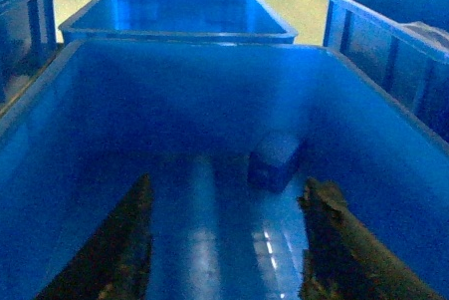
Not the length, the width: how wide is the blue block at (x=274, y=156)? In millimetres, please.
about 60 mm

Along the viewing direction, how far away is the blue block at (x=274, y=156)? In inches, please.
about 18.3 in

